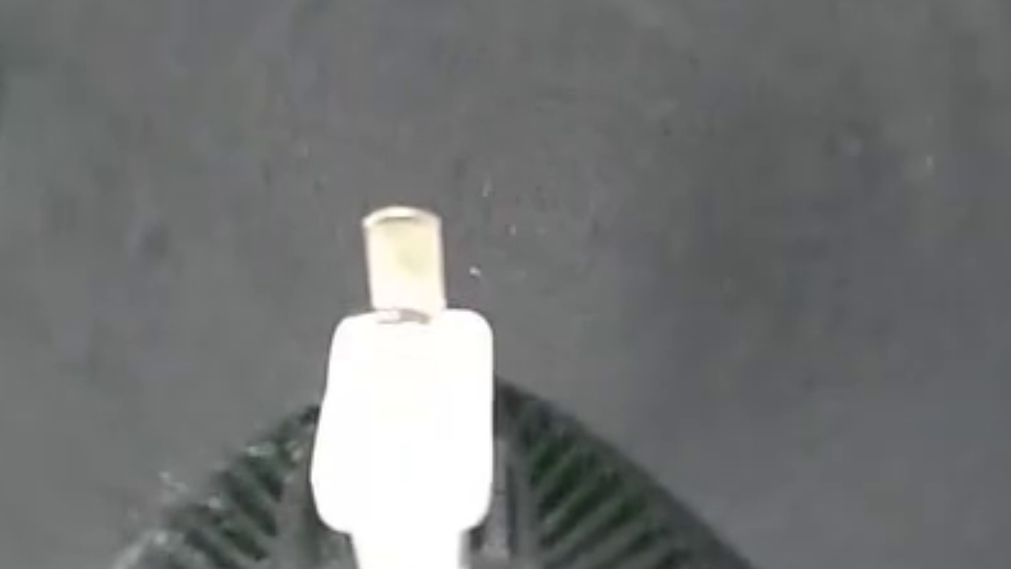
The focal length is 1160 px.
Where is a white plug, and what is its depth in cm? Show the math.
Location: (402, 470)
Opposite edges: (320, 428), (493, 457)
Apparent size = √((493 − 320)² + (457 − 428)²) = 175 px
Actual size ≈ 1.8 cm
Distance = focal length × actual size / apparent size = 1160 × 1.8 / 175 = 11.9 cm
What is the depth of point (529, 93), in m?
0.163
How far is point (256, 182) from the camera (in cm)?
16.5
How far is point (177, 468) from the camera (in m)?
0.181
